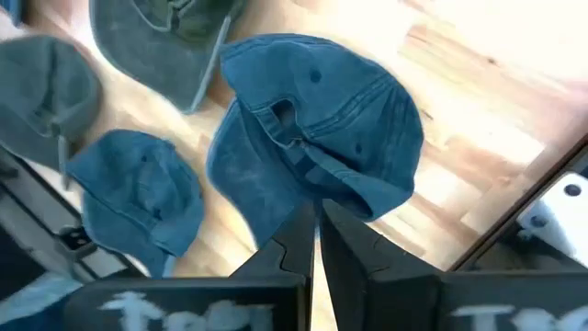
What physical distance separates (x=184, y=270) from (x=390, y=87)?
377mm

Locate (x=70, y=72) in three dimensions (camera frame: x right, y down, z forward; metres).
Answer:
(-0.314, -0.130, 0.419)

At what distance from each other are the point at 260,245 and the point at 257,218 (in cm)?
3.1

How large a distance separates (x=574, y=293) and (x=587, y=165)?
0.24 m

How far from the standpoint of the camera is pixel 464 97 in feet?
0.80

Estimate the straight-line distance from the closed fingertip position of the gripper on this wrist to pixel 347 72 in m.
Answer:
0.17

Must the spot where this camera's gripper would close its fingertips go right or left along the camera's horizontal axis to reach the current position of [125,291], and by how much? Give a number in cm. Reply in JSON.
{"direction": "left", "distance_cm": 2.9}

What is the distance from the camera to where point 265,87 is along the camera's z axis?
26.1 cm

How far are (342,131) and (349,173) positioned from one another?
40 mm

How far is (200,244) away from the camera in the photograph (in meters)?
0.41

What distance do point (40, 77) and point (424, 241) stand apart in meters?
0.56

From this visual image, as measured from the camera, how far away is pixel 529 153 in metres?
0.23

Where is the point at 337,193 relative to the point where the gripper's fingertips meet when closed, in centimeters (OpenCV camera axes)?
(3.5, 1.1, 19.2)

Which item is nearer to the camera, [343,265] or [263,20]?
[343,265]

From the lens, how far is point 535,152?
0.23 m

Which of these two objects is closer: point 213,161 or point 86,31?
point 213,161

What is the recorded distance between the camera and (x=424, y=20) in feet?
0.80

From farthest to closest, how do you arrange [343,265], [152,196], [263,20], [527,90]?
[152,196], [263,20], [527,90], [343,265]

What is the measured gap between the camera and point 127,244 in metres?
0.45

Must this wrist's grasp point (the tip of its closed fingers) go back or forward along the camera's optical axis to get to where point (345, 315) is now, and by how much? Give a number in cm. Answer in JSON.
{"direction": "back", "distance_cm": 3.3}

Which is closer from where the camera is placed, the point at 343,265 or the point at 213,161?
the point at 343,265

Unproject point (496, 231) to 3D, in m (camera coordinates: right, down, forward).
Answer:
(0.176, 0.058, 0.256)

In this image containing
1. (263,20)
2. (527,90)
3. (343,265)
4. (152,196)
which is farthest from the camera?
(152,196)

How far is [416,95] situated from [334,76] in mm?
75

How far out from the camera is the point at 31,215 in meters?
2.36

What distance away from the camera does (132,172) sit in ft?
1.32

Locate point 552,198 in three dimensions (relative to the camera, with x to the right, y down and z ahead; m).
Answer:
(0.187, 0.024, 0.213)
